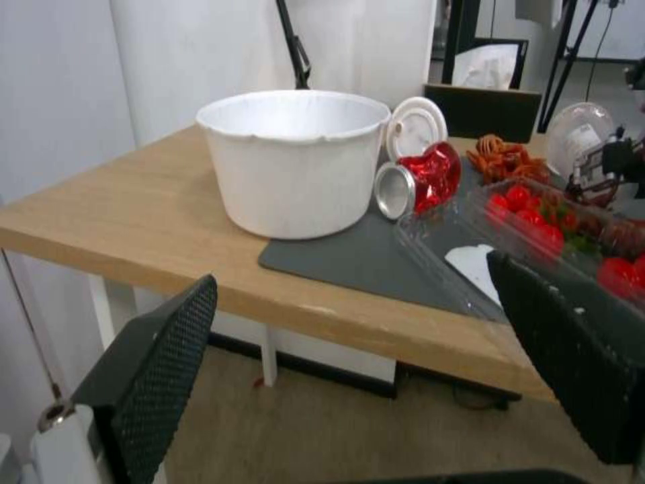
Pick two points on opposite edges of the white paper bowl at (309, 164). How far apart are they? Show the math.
Physical size ~ 17.8 cm
Opposite edges: (213, 164), (376, 164)
Apparent size = 376 - 213 = 163 px
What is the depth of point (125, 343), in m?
0.082
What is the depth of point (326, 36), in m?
0.835
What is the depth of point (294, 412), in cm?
116.2
